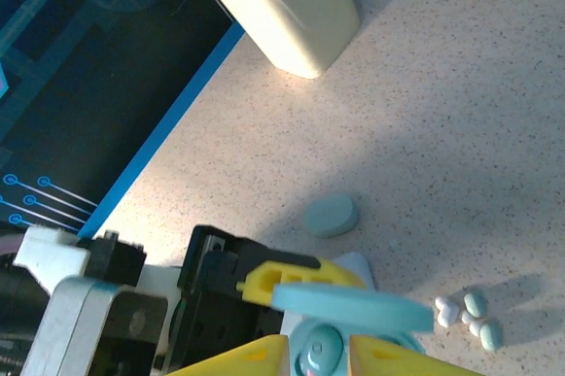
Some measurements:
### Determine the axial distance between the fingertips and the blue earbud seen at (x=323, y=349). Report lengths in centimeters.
About 4.3 cm

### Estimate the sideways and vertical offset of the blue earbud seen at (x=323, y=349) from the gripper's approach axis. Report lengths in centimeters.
0.3 cm right and 4.3 cm down

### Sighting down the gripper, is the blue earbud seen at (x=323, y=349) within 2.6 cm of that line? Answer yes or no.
No

